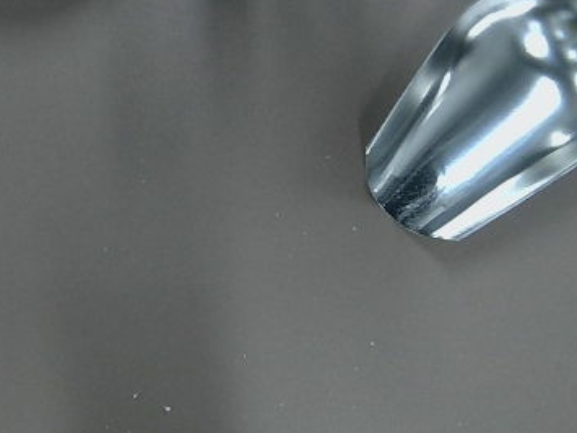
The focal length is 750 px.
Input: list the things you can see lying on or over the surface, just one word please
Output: scoop
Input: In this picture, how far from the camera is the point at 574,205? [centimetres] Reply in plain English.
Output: Depth: 42.2cm.
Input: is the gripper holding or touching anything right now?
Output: no gripper fingers are clearly in view, so i can't tell if it's holding anything.
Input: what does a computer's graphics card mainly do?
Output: renders images for the display
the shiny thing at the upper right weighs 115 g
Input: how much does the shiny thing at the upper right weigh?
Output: 115 g
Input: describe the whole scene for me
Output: a shiny metal scoop comes in from the upper right over a plain grey surface. a few tiny pale specks are scattered on the surface, and there are some soft dark patches. the rest of the view is mostly empty.
